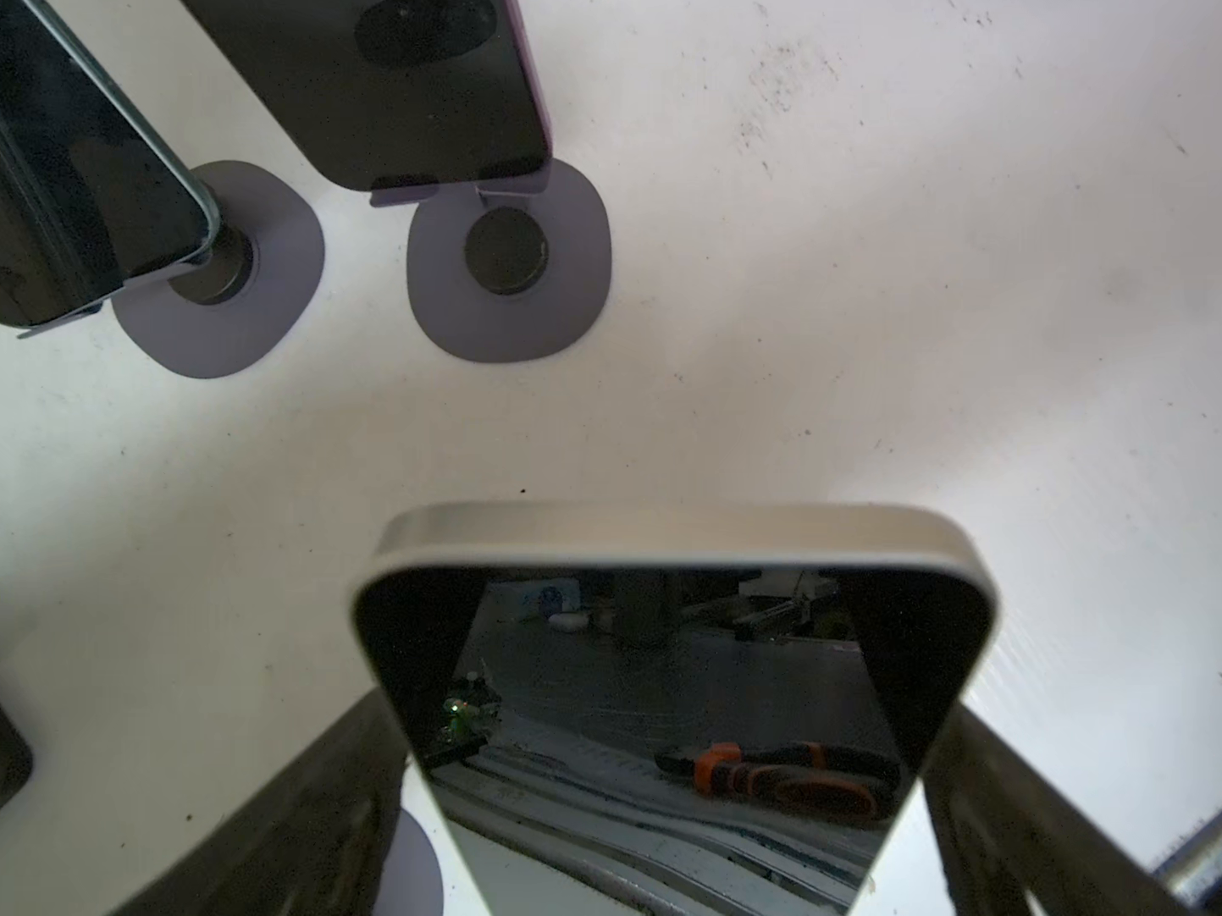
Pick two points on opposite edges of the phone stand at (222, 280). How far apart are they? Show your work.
Physical span ≈ 8.3 cm
Edges: (167, 367), (285, 184)
Span in pixels = sqrt((285 - 167)^2 + (367 - 184)^2) = 218 px
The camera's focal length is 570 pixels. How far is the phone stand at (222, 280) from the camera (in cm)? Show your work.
Distance = focal length * physical span / span in pixels = 570 * 8.3 / 218 = 21.7 cm
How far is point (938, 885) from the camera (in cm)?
19.0
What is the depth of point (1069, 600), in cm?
20.4
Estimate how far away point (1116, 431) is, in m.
0.214
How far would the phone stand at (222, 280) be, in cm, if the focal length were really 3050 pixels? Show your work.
Distance = focal length * physical span / span in pixels = 3050 * 8.3 / 218 = 116.1 cm
